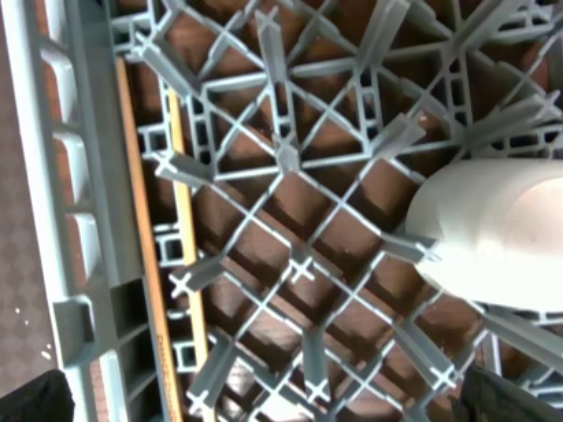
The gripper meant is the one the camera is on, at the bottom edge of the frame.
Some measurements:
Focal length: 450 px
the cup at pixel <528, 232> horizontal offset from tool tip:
Right: 0.101 m
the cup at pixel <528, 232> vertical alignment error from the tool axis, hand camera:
Up: 0.007 m
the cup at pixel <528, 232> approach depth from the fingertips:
0.081 m
